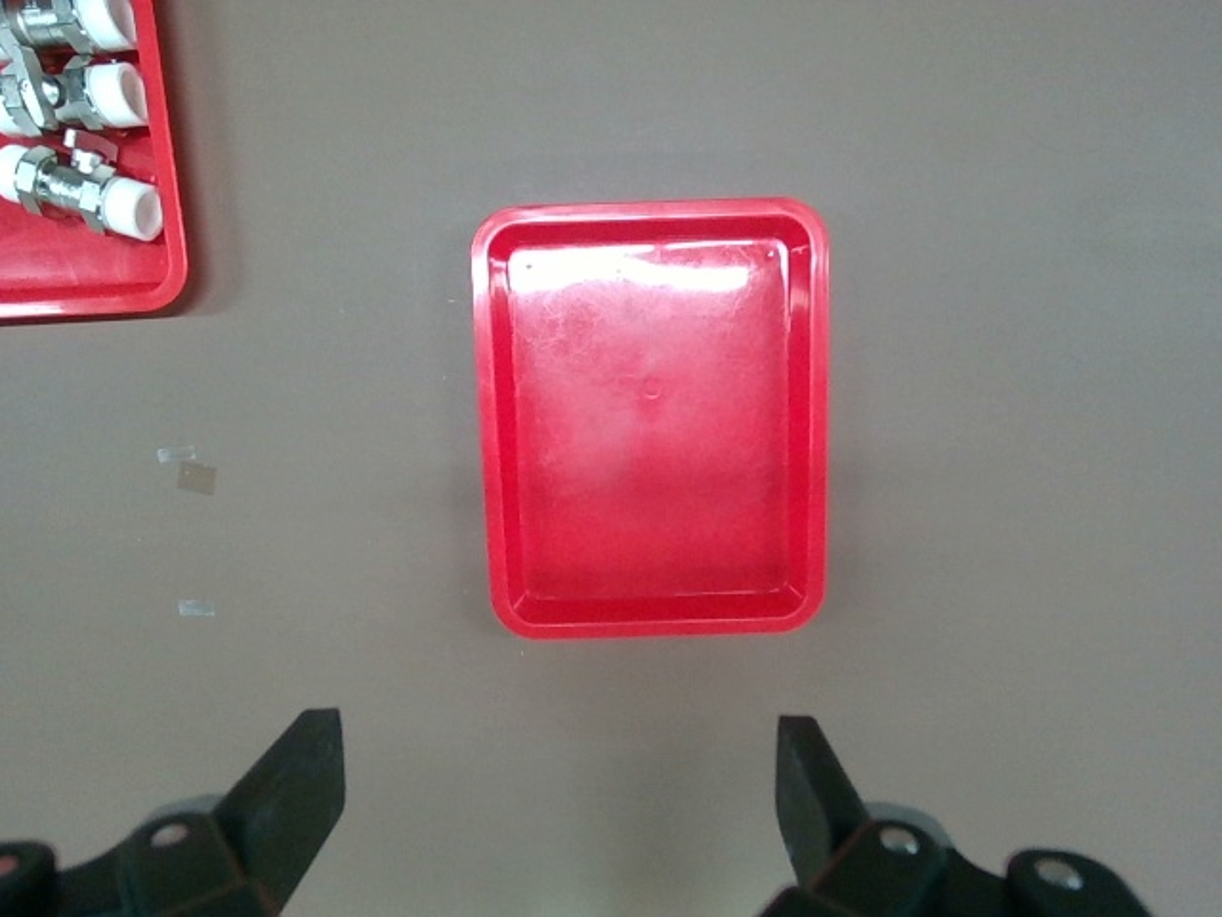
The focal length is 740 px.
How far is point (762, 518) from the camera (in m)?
0.602
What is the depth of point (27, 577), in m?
0.616
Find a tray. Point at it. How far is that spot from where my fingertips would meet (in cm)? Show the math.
Where the fingertips would meet: pixel (567, 730), depth ≈ 16.4 cm
Tray: pixel (652, 335), depth ≈ 57.9 cm
Ahead = object depth − fingertip depth = 57.9 − 16.4 = 41.5 cm
Right of the fingertips ≈ 3.9 cm
Down from the fingertips ≈ -15.8 cm
Total distance = √(ahead² + right² + down²) = √(41.5² + 3.9² + (-15.8)²) = 44.6 cm
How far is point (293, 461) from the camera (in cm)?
59.9
